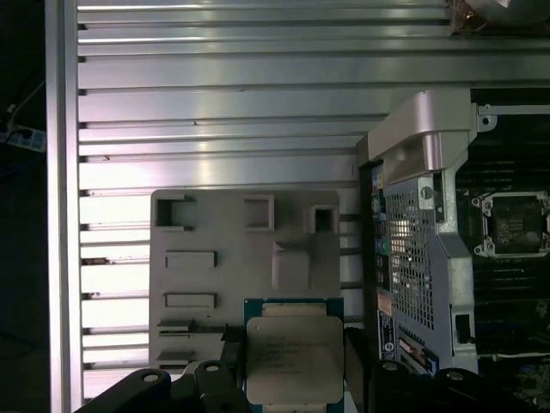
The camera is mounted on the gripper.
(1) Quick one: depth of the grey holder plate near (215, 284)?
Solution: About 38.6 centimetres.
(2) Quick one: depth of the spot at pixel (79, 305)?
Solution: About 38.6 centimetres.
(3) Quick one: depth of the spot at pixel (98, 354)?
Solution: About 38.6 centimetres.
